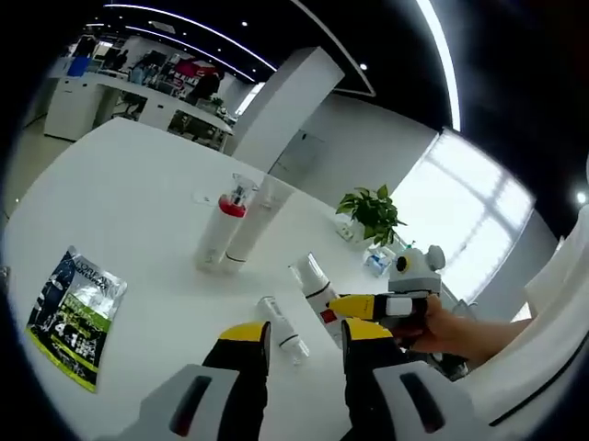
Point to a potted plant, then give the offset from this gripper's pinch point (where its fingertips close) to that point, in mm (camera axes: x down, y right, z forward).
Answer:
(373, 211), offset (-162, 371, 852)

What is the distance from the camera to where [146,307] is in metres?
0.172

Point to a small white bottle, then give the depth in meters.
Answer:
(282, 326), 0.272 meters

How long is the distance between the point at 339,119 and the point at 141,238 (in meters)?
3.470

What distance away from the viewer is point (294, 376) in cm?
23.1

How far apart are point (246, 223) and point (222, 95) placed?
6.341 metres

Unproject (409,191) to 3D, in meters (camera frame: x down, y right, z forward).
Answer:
(-0.533, 1.360, 2.199)

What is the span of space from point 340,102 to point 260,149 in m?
1.853

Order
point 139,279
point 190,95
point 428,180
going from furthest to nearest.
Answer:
point 190,95
point 428,180
point 139,279

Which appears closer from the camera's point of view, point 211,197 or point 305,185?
point 211,197

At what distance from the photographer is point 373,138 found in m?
2.551

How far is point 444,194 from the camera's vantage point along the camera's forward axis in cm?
190.6

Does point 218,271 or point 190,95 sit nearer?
point 218,271

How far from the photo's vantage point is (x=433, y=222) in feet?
6.443

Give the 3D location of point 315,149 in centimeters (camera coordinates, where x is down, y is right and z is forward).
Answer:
(-141.3, 20.3, 306.9)

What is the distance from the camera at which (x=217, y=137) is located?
2737 mm

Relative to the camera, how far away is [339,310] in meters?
0.182

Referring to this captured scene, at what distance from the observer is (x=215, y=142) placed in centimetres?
278.6

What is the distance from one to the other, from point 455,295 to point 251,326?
2.443 meters

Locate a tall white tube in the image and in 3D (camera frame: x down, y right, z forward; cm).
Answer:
(254, 230), at (-0.4, -7.6, 29.8)

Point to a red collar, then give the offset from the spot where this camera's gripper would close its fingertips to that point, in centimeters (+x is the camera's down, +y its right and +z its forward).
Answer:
(232, 207), offset (-8.6, -9.5, 13.0)
